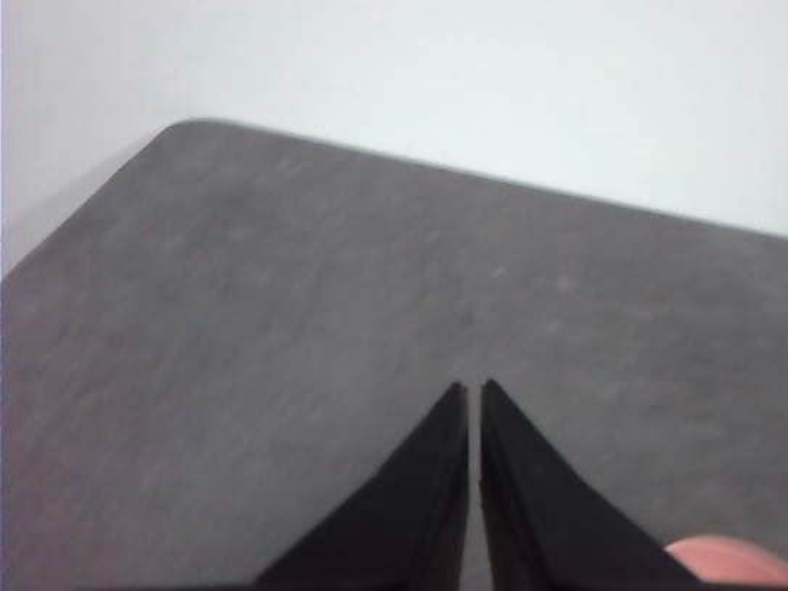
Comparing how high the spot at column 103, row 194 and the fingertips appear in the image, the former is higher.
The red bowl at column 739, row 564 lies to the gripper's right.
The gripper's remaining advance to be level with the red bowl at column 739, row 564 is 6.6 inches.
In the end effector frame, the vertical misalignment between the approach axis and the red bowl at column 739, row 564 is 8.4 inches down.
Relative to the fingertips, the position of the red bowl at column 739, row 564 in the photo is lower.
